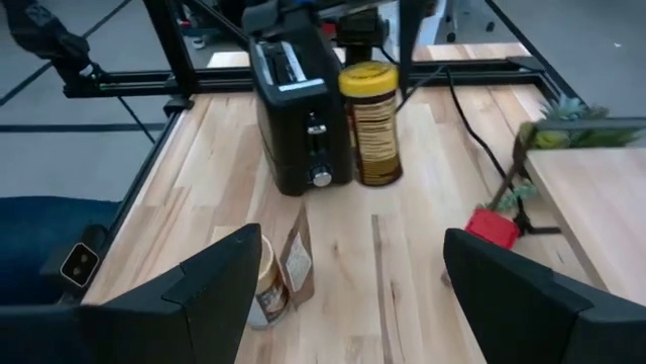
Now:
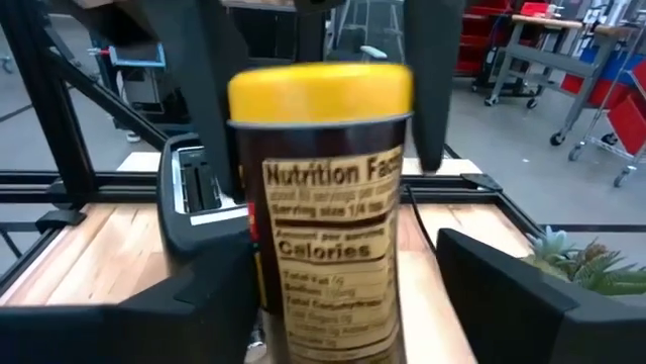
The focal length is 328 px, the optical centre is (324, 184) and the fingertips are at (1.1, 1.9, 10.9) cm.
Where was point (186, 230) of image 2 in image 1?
[277, 94]
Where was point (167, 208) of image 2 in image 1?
[262, 82]
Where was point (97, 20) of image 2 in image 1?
out of view
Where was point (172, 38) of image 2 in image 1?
out of view
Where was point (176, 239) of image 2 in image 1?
[271, 99]
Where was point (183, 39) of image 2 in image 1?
out of view
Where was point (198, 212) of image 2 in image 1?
[283, 84]
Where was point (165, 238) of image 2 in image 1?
[263, 100]
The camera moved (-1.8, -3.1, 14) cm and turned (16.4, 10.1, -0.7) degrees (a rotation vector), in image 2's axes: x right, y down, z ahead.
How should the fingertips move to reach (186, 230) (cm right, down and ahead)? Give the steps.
Match in image 1: (277, 94)
Lens distortion: small
With the camera's turn undone = (277, 94) rotated by (-16.4, -10.1, 0.7) degrees = (219, 188)
Parallax in y = 188 - 230 = -42 px
Pixels from centre = 188 - 184 = 4 px
Depth = (focal length * move down - pixels from centre * move ahead) / parallax = (328 * (-3.1) - 4 * 14) / (-42) = (-1016.8 - 56) / (-42) = -1072.8 / (-42) = 25.5 cm
Right of the camera = (x - centre x) * depth / focal length = (186 - 324) * 25.5 / 328 = -10.7 cm
Down from the camera = (y - centre y) * depth / focal length = (230 - 184) * 25.5 / 328 = 3.6 cm
From the fingertips = (right, down, depth) - fingertips = (-10.7, 3.6, 25.5) - (1.1, 1.9, 10.9) = (-11.8, 1.7, 14.6) cm
If I closed now, would that point be between the fingertips? no
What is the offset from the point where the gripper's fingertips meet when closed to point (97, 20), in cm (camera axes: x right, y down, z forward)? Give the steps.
Match in image 1: out of view, so can't triangulate
Estimated depth: about 12.7 cm
Right of the camera = (x - centre x) * depth / focal length = (97 - 324) * 12.7 / 328 = -8.8 cm
Down from the camera = (y - centre y) * depth / focal length = (20 - 184) * 12.7 / 328 = -6.3 cm
From the fingertips = (right, down, depth) - fingertips = (-8.8, -6.3, 12.7) - (1.1, 1.9, 10.9) = (-9.9, -8.2, 1.8) cm
If I closed now, would that point be between the fingertips? no
